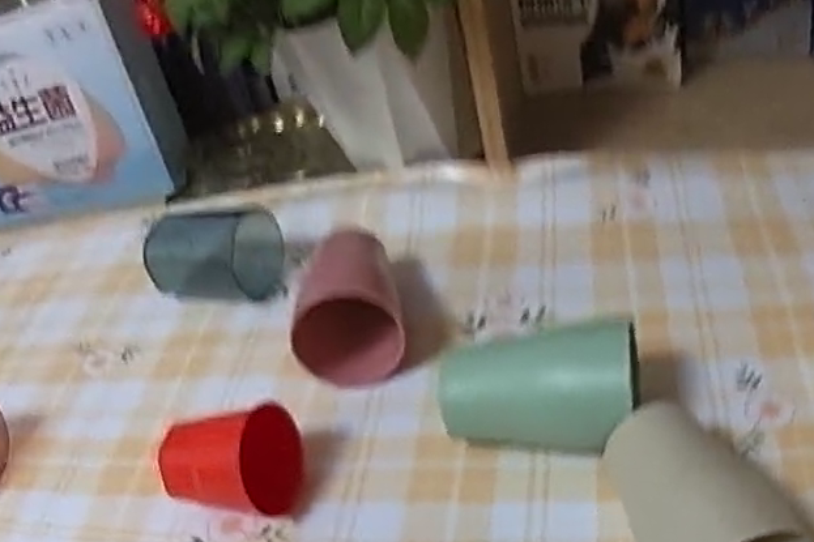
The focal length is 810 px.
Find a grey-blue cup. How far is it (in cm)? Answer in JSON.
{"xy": [212, 256], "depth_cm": 57.4}
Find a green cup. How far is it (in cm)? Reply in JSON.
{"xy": [538, 387], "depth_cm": 42.1}
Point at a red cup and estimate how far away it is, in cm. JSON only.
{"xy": [235, 459], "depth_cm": 41.6}
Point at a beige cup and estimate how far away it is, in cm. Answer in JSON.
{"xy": [699, 504], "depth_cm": 33.9}
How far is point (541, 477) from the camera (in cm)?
44.7
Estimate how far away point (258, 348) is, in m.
0.572
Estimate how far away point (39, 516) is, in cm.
48.7
